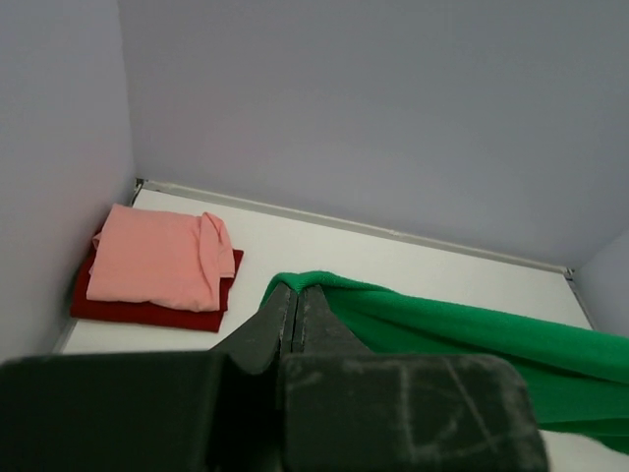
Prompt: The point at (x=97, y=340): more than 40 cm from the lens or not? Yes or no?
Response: Yes

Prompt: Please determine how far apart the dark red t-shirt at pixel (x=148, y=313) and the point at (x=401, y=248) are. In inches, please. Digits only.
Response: 22.8

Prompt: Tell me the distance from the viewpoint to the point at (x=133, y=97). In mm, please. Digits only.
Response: 723

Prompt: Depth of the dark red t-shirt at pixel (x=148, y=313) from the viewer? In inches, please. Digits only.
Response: 24.6

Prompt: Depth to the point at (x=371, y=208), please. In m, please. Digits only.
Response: 0.922

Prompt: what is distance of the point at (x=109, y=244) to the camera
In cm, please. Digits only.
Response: 63.8

